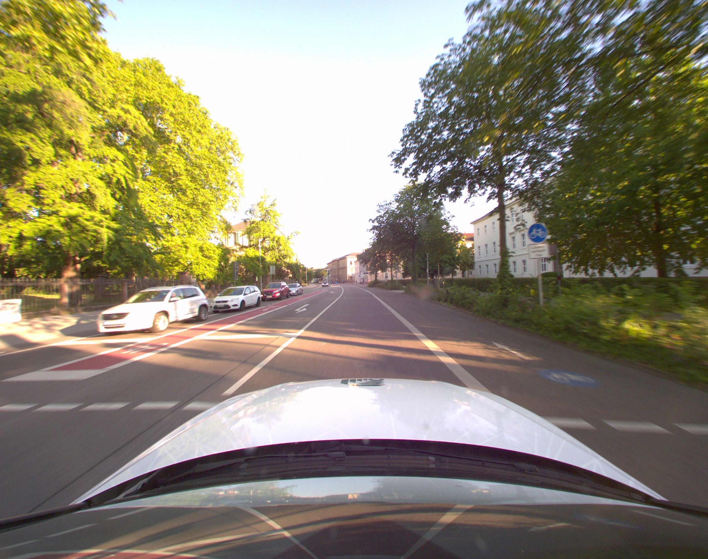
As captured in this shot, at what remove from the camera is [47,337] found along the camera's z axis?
9769 millimetres

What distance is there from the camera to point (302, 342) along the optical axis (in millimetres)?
6802

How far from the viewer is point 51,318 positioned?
13543 mm

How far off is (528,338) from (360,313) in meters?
6.72

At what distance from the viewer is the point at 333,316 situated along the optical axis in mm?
11394

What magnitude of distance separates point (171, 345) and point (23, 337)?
765 centimetres

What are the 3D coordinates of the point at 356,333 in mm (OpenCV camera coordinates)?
(-58, 1574, 7618)

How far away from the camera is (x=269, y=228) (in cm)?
5542

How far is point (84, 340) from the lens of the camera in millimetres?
8820

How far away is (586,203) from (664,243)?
613 centimetres

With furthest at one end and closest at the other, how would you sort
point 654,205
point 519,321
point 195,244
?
point 195,244 > point 654,205 > point 519,321

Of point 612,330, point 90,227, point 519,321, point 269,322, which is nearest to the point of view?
point 612,330

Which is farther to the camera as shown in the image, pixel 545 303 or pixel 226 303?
pixel 226 303

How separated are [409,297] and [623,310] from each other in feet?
50.6

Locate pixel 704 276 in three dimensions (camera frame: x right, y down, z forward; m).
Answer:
(25.93, -0.08, 19.91)

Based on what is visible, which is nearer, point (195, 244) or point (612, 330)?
point (612, 330)

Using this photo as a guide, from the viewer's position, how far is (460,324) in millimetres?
8994

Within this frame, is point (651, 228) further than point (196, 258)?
No

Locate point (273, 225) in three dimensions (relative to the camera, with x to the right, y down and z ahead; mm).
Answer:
(-18722, -11242, 58030)

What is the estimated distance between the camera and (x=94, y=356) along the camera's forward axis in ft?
20.7

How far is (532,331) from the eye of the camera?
7.36 meters

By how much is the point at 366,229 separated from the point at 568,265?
52.0 feet

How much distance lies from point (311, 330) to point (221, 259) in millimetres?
25307
